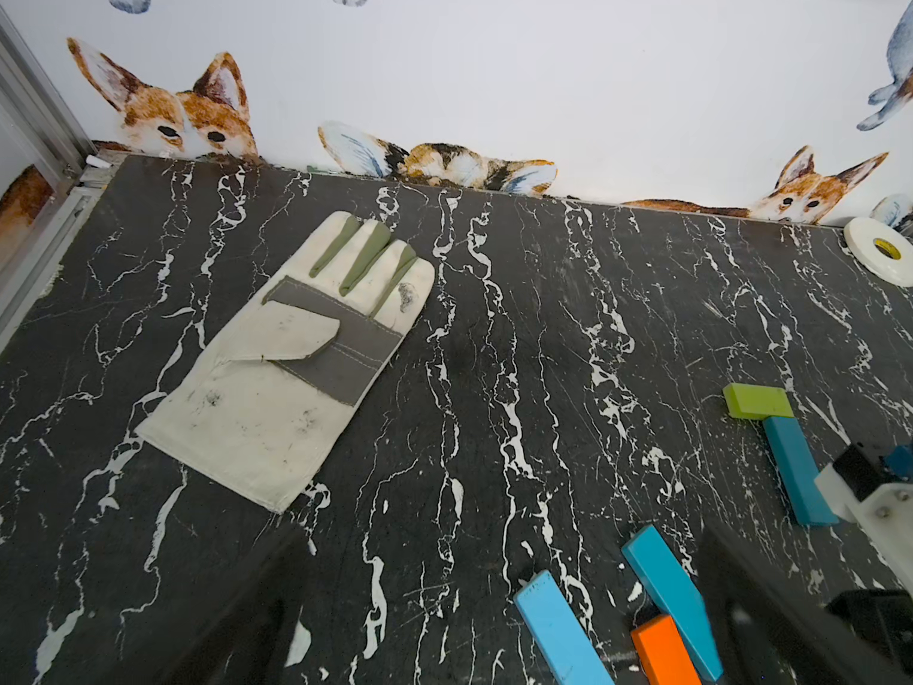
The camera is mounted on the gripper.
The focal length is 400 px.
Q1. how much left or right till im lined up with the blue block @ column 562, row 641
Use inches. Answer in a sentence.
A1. Measured left/right from the fingertips, the blue block @ column 562, row 641 sits 1.5in right.

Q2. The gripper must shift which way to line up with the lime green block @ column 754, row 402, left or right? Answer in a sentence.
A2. In the photo, the lime green block @ column 754, row 402 is found to the right of the gripper.

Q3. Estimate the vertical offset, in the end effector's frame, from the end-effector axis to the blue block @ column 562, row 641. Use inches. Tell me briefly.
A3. It's 8.1in down in the gripper's frame.

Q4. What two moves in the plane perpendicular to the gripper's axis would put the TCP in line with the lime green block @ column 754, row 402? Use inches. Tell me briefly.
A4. The gripper should go 9.8in right and 6.4in down.

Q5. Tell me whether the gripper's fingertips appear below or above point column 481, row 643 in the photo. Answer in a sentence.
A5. In the photo, the gripper's fingertips are above point column 481, row 643.

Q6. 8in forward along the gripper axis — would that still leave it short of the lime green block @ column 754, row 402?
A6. yes

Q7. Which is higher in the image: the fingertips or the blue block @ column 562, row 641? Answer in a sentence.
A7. The fingertips are higher in the image.

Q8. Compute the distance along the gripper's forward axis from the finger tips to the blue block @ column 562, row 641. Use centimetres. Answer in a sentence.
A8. Only counting the approach direction, the blue block @ column 562, row 641 is forward of the fingertip plane by 8.2cm.

